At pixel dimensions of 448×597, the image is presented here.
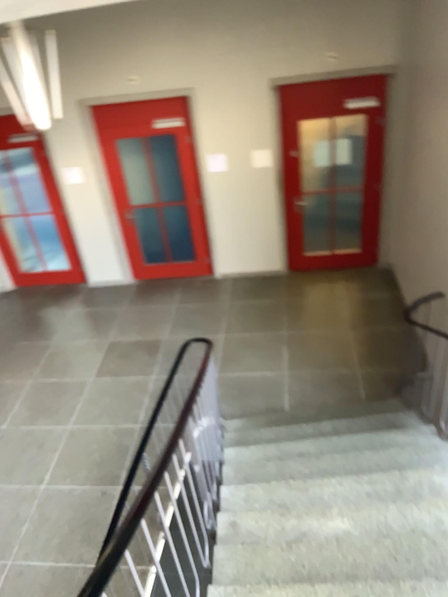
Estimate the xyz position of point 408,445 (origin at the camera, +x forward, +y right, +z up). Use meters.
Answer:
(3.64, 1.33, -1.08)

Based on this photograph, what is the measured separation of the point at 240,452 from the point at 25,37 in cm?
336

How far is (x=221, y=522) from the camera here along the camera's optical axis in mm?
2789

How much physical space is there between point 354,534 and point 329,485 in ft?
1.81

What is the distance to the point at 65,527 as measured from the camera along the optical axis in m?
3.96

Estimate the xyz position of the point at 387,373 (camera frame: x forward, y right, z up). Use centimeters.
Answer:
(493, 159, -75)

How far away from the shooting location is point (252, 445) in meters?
3.88

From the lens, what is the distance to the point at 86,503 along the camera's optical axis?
13.5 feet

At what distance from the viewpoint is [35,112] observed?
12.4ft

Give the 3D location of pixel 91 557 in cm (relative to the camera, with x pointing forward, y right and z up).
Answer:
(374, -100, -194)

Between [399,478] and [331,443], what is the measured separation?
69cm

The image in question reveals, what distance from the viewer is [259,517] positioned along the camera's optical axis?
9.27 feet

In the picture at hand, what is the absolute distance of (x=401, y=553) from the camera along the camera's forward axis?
2.43 m

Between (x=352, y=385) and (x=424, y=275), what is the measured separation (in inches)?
49.6

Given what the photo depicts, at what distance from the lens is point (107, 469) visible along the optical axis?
4.38m

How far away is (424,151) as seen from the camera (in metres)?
4.80
